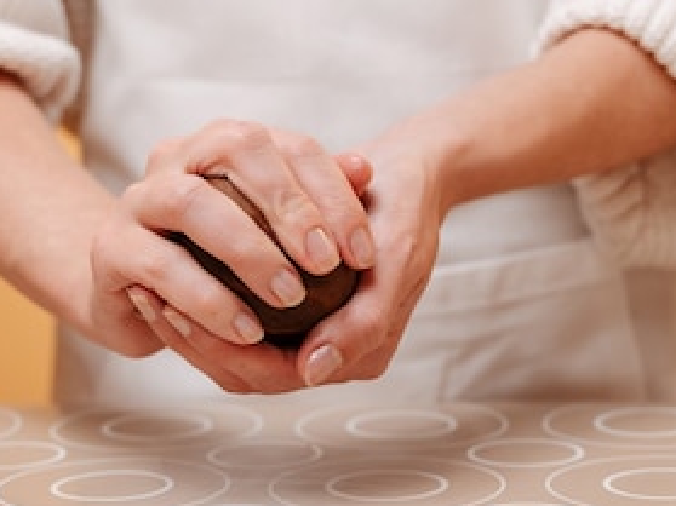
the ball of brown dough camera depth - 105 cm
